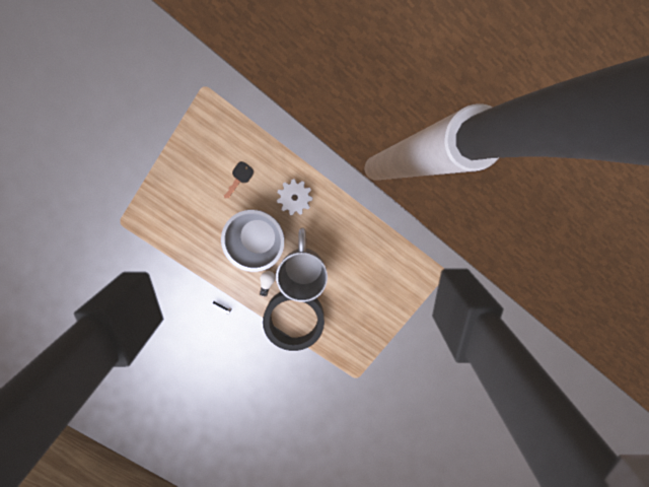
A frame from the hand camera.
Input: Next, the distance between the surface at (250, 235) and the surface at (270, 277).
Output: 2.7 inches
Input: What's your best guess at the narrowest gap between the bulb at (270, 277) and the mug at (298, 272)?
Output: 0.6 inches
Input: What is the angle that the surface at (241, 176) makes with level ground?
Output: 1 degree
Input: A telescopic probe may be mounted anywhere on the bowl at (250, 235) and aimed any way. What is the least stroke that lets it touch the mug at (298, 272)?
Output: 0.2 inches
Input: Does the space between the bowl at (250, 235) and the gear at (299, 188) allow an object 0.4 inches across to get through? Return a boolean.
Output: true
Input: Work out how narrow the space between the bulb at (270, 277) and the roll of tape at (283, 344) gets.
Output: 0.4 inches
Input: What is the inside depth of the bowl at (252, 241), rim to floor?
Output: 1.4 inches
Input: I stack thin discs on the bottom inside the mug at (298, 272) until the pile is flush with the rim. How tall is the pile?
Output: 2.1 inches
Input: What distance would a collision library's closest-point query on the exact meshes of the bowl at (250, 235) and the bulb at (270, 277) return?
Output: 0.6 inches
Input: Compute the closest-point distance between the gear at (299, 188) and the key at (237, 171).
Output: 1.7 inches
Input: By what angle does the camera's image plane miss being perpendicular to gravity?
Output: 12 degrees
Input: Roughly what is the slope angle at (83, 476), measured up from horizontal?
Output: 90 degrees
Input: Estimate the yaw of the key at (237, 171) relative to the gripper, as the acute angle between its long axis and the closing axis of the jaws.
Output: 51 degrees
